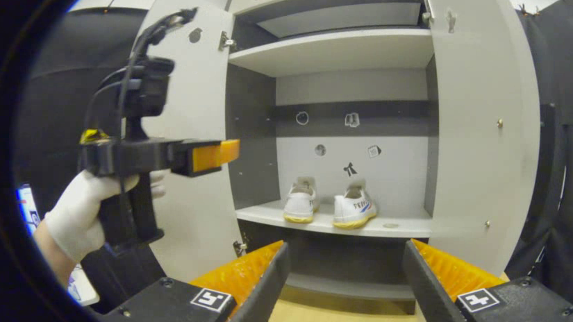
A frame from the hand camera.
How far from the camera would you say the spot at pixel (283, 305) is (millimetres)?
531mm
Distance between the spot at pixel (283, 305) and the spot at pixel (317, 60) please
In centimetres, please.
79.2cm
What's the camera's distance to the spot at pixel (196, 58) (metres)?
0.415m
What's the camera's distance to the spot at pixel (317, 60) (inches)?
21.1in
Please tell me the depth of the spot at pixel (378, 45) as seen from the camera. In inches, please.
15.4in
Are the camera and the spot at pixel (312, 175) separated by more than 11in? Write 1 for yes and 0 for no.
1
